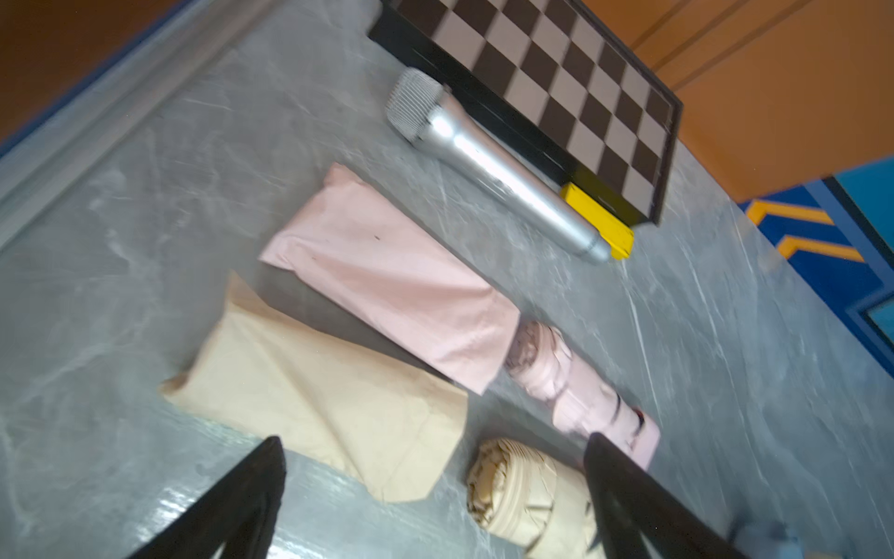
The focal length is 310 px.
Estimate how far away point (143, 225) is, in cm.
19.4
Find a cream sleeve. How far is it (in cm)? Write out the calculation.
Position in the image: (319, 387)
Edge pixels: (205, 341), (447, 463)
Size in the image = √((447 - 205)² + (463 - 341)²) = 271 px
Actual size ≈ 16.3 cm
Distance = focal length · actual size / size in the image = 310 · 16.3 / 271 = 18.6 cm
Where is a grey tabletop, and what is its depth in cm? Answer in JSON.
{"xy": [121, 242], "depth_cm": 18.9}
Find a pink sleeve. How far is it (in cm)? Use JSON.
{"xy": [387, 281], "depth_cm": 22.5}
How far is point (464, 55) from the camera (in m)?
0.255
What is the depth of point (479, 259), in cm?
27.6
